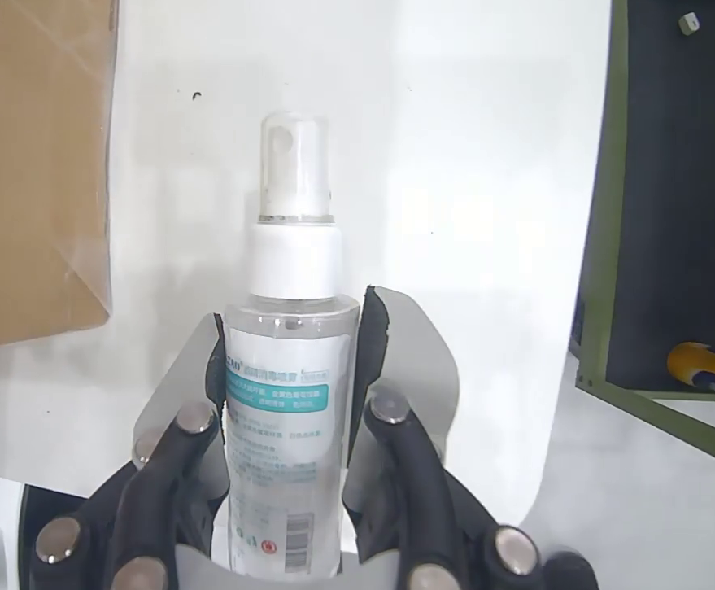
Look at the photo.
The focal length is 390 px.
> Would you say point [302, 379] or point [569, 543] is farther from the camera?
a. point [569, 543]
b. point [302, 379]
a
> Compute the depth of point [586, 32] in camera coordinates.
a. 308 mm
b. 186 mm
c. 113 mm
b
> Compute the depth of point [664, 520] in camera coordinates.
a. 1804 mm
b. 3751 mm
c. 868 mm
c
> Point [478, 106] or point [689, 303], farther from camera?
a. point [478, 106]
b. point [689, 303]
b
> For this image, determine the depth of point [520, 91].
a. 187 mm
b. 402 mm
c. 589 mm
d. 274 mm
a
